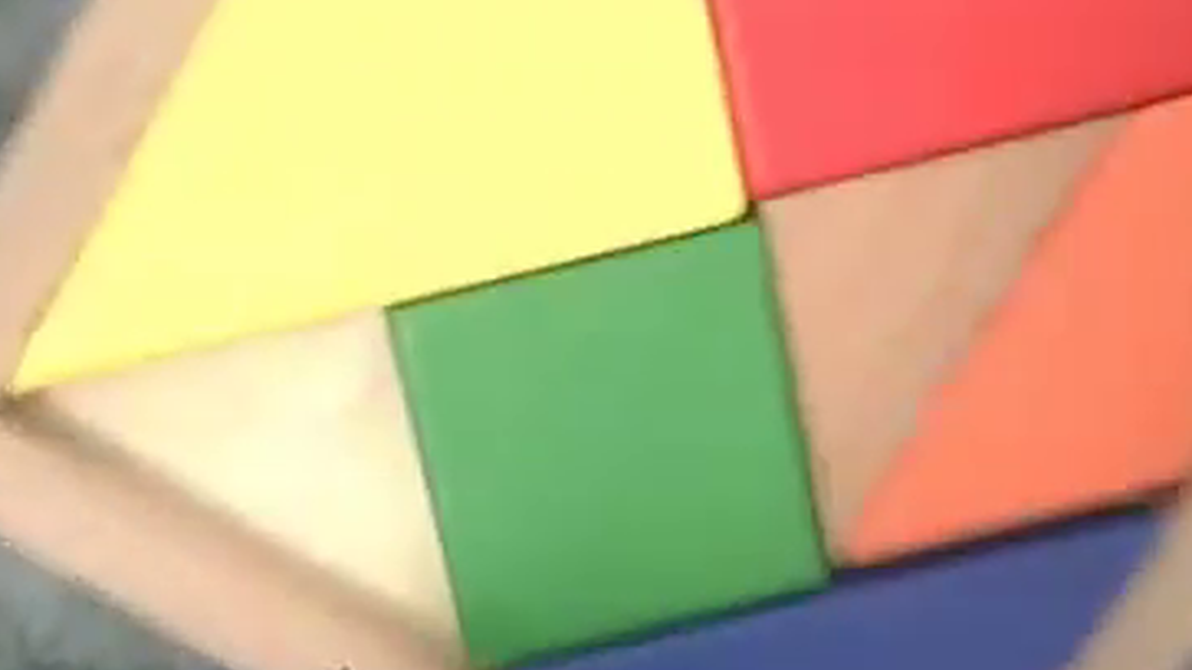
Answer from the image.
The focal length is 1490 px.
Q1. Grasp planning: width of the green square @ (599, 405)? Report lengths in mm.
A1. Something like 37 mm.

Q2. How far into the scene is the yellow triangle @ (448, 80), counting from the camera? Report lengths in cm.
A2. About 14.0 cm.

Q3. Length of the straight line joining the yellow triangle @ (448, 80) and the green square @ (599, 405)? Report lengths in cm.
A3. I get 3.5 cm.

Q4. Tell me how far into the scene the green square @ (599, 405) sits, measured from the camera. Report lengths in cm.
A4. I'd say 14.8 cm.

